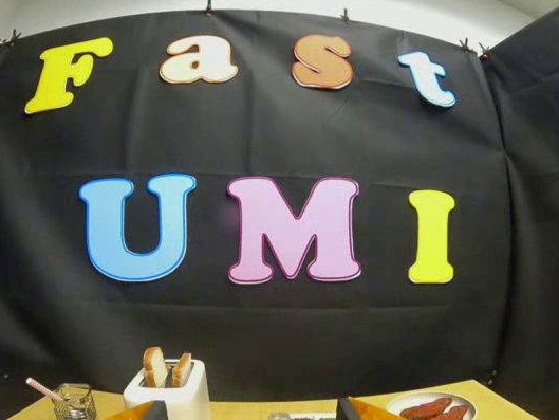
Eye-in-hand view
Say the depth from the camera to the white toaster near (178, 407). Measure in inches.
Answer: Maybe 15.8 inches.
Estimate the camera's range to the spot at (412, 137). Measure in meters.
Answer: I'd say 0.988 meters.
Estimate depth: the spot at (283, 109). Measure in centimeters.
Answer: 93.0 centimeters, roughly.
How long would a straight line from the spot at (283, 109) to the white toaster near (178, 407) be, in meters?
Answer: It's about 0.846 meters.
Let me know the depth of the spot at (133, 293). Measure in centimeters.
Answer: Close to 75.5 centimeters.
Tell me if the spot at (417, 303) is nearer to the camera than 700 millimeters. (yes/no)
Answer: No
